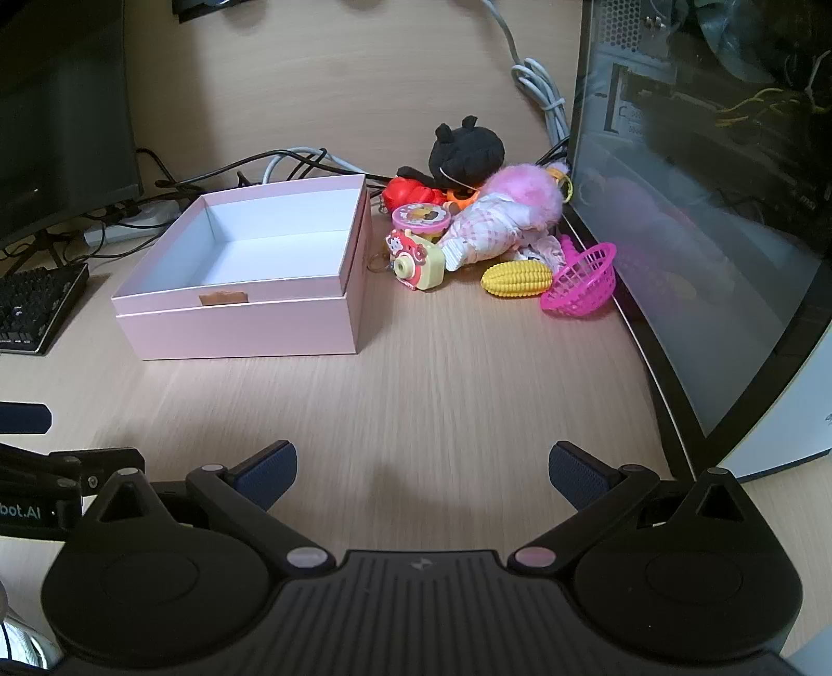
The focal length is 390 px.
1. The empty pink box near (239, 324) stays put; if you carried the round pink toy near (420, 219) there, would you move it right or left across the image?
Options: left | right
left
2. Is the gripper opening of 4.8 centimeters wide enough to fit around the yellow corn?
Options: Yes | No
Yes
3. Tell me the move, in the camera's own directions (left/right, up/down, forward/back), that brings the empty pink box near (239, 324) to where the black plush near (465, 151) is.
Options: left 17.7 centimeters; down 19.6 centimeters; forward 12.2 centimeters | right 17.7 centimeters; down 19.6 centimeters; forward 12.2 centimeters | left 17.7 centimeters; up 19.6 centimeters; forward 12.2 centimeters | right 17.7 centimeters; up 19.6 centimeters; forward 12.2 centimeters
right 17.7 centimeters; up 19.6 centimeters; forward 12.2 centimeters
4. Across the image, toward the empty pink box near (239, 324), which way does the yellow corn need to go? Left or right?
Options: left | right
left
5. The spot occupied by the empty pink box near (239, 324) is where the pink-haired doll near (504, 219) needs to end up; what move in the camera's left/right, up/down and forward/back directions gets it there?
Options: right 20.1 centimeters; down 9.4 centimeters; back 5.8 centimeters | left 20.1 centimeters; up 9.4 centimeters; back 5.8 centimeters | right 20.1 centimeters; up 9.4 centimeters; back 5.8 centimeters | left 20.1 centimeters; down 9.4 centimeters; back 5.8 centimeters
left 20.1 centimeters; down 9.4 centimeters; back 5.8 centimeters
6. What displacement of the red toy near (410, 192), in camera-frame left/right, up/down and forward/back, would make it coincide with the round pink toy near (420, 219)?
Options: right 1.1 centimeters; down 5.1 centimeters; back 5.1 centimeters | right 1.1 centimeters; up 5.1 centimeters; back 5.1 centimeters
right 1.1 centimeters; down 5.1 centimeters; back 5.1 centimeters
7. On screen, relative to the yellow corn, is the black plush up or down?
Options: down | up
up
